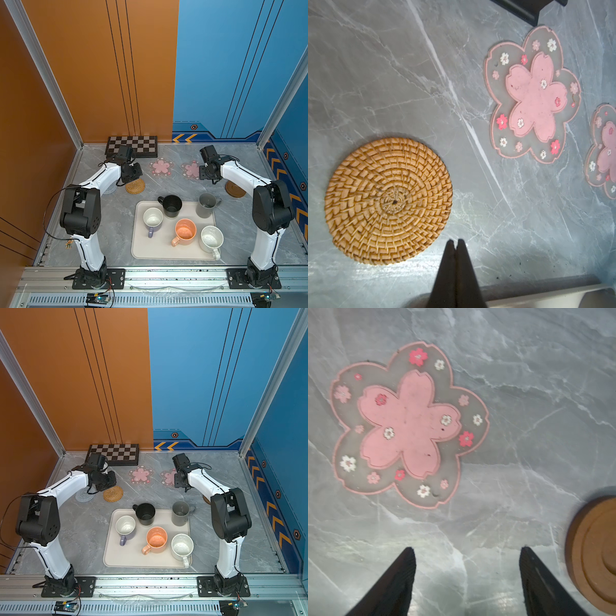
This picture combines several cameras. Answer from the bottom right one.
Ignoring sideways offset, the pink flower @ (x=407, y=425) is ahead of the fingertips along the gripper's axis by 0.106 metres.
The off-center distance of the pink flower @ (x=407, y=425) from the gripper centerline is 0.056 metres to the left.
